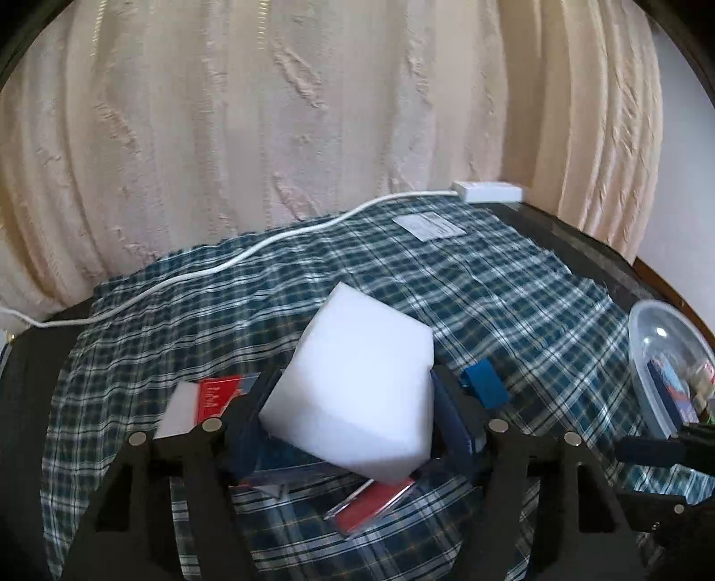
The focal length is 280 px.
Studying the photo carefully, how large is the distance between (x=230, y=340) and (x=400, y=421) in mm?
178

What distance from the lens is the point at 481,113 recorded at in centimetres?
36.8

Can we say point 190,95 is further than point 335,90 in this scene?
No

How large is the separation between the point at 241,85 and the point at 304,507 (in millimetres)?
411

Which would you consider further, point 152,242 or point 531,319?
point 152,242

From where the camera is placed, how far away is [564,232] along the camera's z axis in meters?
0.364

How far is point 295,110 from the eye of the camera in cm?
28.5

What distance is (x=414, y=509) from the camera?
116 mm

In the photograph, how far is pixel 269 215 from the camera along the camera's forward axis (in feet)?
1.224

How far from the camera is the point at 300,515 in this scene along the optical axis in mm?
115

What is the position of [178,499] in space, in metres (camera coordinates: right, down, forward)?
(-0.111, 0.128, 0.112)

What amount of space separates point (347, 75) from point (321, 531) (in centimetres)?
44.2

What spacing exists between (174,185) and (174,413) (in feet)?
0.931

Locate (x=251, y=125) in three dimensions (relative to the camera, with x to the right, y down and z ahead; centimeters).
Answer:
(-12.7, -21.8, 27.9)

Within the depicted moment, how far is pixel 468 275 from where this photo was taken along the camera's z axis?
0.267m

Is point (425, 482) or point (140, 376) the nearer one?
point (425, 482)

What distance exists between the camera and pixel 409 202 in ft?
1.419

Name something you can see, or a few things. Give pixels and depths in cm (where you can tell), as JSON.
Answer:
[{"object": "white cable", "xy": [246, 254]}, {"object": "red-and-white box", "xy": [201, 402], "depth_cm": 12.0}, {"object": "blue brick", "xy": [485, 382], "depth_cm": 14.4}, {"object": "paper label", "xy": [429, 226], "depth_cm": 37.0}, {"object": "plaid cloth", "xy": [492, 304], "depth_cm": 23.4}, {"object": "white foam block", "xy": [358, 389], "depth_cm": 9.3}]
